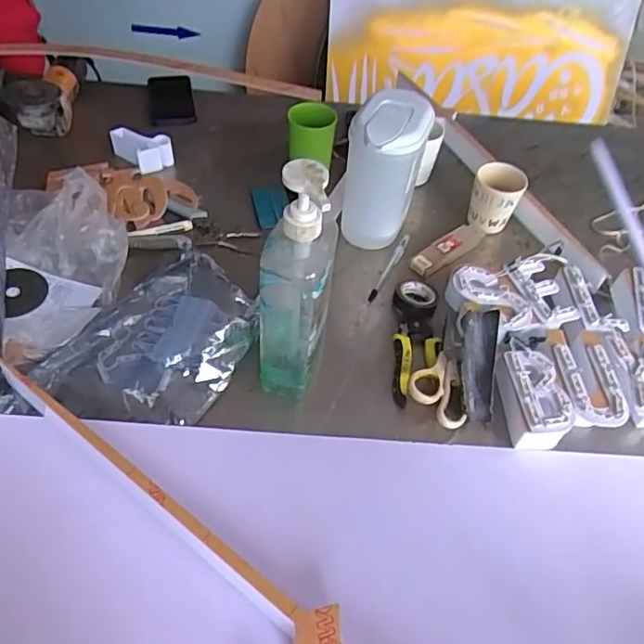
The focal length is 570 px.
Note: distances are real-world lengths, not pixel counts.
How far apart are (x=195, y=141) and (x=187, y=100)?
139 millimetres

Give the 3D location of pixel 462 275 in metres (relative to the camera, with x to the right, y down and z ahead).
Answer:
(0.187, -0.062, 0.754)

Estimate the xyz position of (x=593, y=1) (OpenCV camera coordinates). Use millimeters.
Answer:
(797, -942, 1668)

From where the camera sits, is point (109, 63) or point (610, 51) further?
point (610, 51)

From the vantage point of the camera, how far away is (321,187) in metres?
0.471

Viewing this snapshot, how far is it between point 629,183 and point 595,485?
2.045 feet

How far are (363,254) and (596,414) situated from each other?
389mm

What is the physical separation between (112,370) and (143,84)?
2.416 ft

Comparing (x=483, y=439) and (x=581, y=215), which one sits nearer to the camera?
(x=483, y=439)

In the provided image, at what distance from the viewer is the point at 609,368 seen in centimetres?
67.4

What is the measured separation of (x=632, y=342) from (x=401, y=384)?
0.307 metres

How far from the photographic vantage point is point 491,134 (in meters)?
1.074

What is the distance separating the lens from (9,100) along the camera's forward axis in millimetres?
892

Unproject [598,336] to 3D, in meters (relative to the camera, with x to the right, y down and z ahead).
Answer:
(0.348, 0.018, 0.715)

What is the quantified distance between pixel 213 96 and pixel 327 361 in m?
0.704

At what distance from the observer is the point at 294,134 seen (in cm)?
89.7

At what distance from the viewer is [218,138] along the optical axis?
3.429 ft

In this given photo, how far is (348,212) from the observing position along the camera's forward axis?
784mm

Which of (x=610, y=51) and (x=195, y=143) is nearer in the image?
(x=195, y=143)

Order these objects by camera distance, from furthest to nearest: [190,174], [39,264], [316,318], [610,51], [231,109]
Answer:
[610,51], [231,109], [190,174], [39,264], [316,318]

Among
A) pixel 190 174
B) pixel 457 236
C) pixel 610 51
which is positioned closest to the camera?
pixel 457 236

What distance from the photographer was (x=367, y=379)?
2.327ft

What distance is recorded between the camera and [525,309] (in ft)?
2.385
